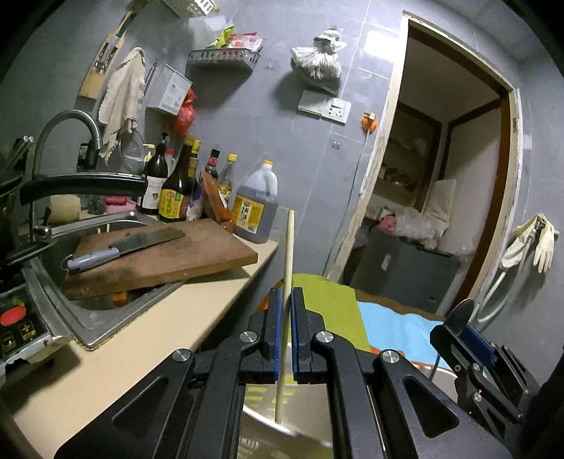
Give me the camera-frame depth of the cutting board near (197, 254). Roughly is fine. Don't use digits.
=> thirty-eight centimetres
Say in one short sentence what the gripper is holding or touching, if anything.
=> The gripper is holding a thin, pale, upright stick that looks like a chopstick.
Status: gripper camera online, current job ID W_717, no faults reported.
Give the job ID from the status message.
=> W_717
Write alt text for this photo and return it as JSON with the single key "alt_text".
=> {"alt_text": "Robot gripper in a grey-tiled kitchen with a sink, a knife on a wooden board, and bottles along the counter"}
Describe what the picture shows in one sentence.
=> A black gripper is at work in a kitchen with grey tiled walls, where a knife rests on a wooden board over a metal sink, bottles line the counter and a doorway opens on the right.
